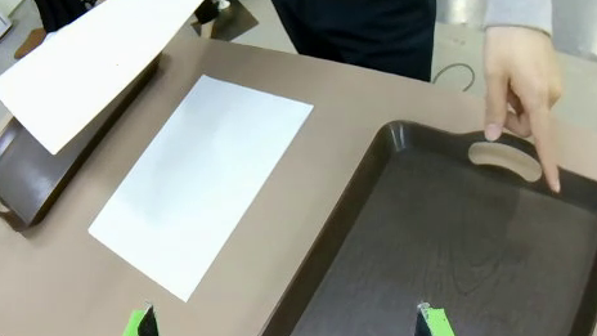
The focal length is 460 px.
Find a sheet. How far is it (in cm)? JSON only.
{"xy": [193, 184], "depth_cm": 60.1}
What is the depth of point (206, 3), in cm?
223.3
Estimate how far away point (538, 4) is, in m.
0.37
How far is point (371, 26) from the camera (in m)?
0.75
